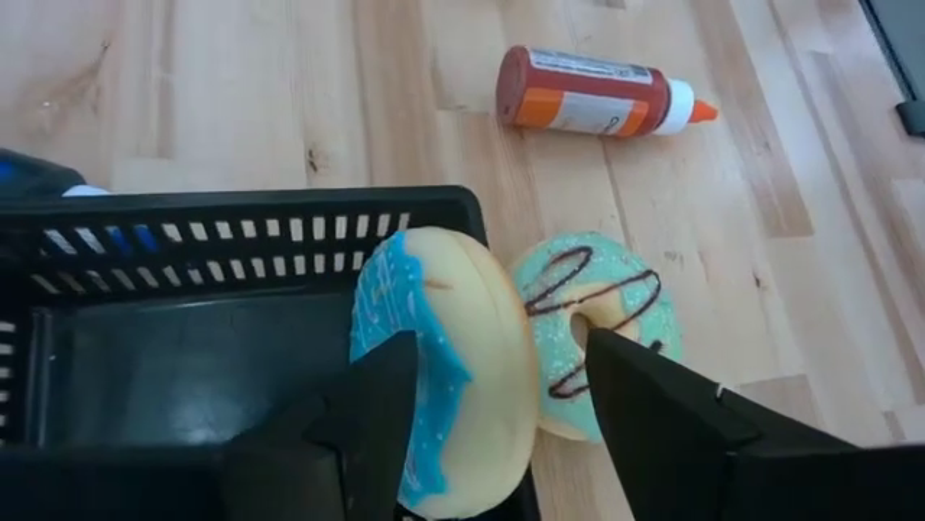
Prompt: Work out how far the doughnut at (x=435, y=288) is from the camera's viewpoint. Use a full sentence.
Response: From where the picture was taken, the doughnut at (x=435, y=288) is about 11.9 centimeters away.

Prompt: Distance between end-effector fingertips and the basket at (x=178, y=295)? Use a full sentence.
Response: The gap between the jaw tips and the basket at (x=178, y=295) is about 13.0 centimeters.

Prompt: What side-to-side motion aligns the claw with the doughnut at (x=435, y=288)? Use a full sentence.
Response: Seen from the wrist camera, the doughnut at (x=435, y=288) is offset from the fingertips by 1.8 centimeters to the left.

